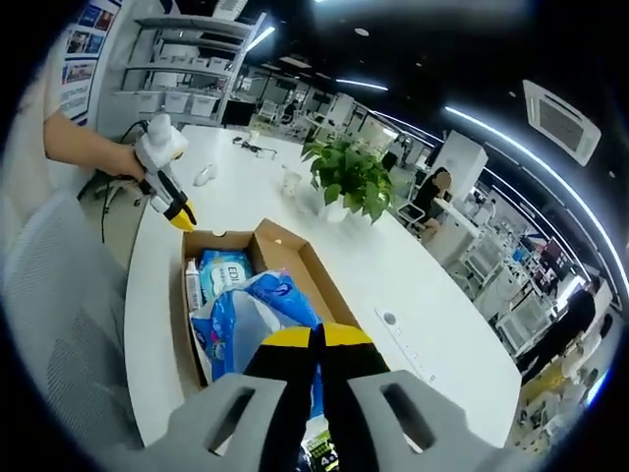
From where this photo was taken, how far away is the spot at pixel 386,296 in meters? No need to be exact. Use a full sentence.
Looking through the camera, the spot at pixel 386,296 is about 0.6 metres away.

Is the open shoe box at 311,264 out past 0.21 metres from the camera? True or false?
True

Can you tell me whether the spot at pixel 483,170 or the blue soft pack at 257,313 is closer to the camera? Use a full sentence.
Checking the spot at pixel 483,170 against the blue soft pack at 257,313, the one with less depth is the blue soft pack at 257,313.

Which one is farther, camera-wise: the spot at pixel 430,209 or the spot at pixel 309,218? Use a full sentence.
Between the spot at pixel 430,209 and the spot at pixel 309,218, the greater distance from the camera belongs to the spot at pixel 430,209.

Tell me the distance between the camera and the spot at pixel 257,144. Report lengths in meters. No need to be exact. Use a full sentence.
The distance from the camera to the spot at pixel 257,144 is 1.3 metres.

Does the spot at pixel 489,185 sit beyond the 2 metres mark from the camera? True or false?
True

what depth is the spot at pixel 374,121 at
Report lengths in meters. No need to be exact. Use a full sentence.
The distance between the lens and the spot at pixel 374,121 is 5.7 metres.

